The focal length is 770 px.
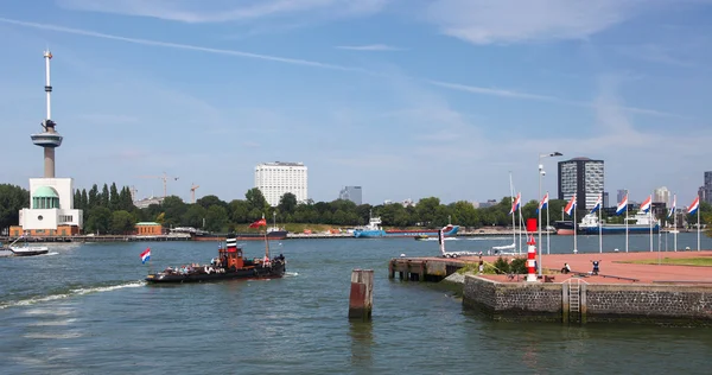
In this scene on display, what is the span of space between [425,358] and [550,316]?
897 cm

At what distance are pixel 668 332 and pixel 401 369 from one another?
13.3 m

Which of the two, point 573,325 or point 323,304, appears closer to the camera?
point 573,325

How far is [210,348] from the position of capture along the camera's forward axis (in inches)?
1334

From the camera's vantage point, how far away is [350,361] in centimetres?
3111

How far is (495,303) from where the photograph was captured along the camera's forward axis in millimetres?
38500

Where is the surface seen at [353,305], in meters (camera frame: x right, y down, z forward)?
(-0.15, 6.06, 39.53)

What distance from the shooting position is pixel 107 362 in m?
30.9

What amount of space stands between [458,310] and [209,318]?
14.1m

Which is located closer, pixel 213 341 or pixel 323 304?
pixel 213 341

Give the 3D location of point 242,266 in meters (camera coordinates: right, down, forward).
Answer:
(-9.83, 6.84, 66.81)

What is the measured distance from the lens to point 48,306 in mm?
47875

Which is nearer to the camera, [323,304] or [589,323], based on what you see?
[589,323]

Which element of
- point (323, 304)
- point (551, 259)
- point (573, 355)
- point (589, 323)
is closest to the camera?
point (573, 355)

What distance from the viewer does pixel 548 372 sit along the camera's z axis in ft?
94.4

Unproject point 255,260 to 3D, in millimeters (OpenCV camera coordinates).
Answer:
(-9096, 6620, 69875)

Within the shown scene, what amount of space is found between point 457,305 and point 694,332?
1498 cm

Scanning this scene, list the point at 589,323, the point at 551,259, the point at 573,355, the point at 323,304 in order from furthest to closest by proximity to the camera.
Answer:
the point at 551,259 > the point at 323,304 > the point at 589,323 > the point at 573,355

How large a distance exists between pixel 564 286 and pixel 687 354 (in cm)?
758

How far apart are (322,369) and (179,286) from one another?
33.7 metres

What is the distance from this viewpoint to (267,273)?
6738 cm

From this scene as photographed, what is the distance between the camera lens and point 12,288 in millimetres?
60156

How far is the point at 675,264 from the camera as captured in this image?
56281 mm
